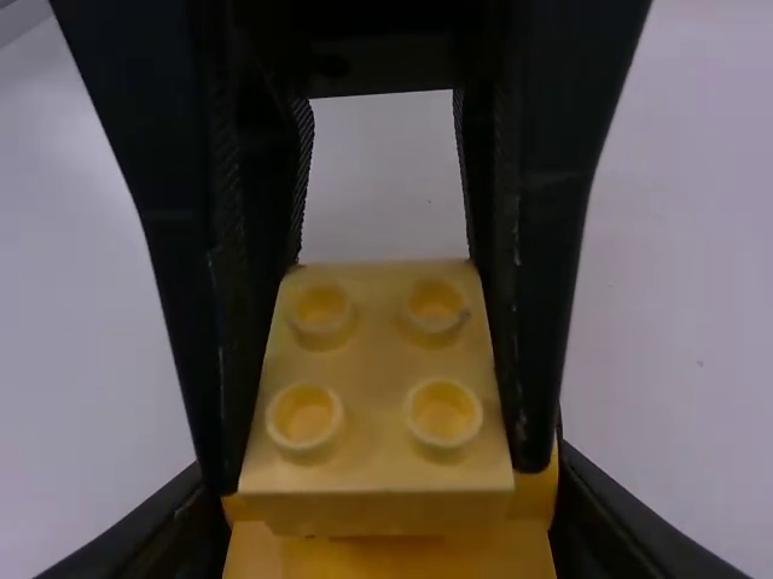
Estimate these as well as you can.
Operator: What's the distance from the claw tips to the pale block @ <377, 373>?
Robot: Distance from the claw tips to the pale block @ <377, 373> is estimated at 3.3 cm.
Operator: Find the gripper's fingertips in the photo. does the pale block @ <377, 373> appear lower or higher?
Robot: In the photo, the pale block @ <377, 373> appears higher than the gripper's fingertips.
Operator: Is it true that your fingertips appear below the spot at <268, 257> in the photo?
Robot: Yes.
